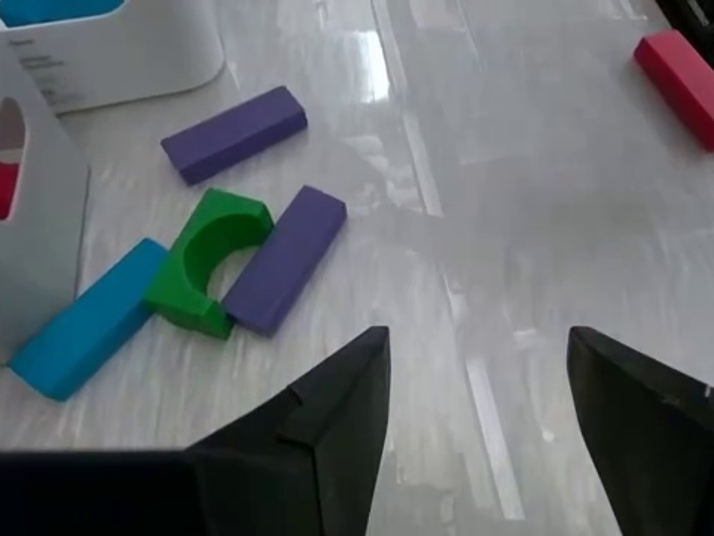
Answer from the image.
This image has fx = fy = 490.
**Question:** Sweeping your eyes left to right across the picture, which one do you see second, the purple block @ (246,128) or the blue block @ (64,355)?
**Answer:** the purple block

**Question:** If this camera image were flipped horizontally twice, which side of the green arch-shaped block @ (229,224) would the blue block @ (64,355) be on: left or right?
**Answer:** left

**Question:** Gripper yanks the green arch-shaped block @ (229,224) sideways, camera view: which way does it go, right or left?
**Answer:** right

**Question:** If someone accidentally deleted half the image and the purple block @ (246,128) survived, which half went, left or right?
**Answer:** right

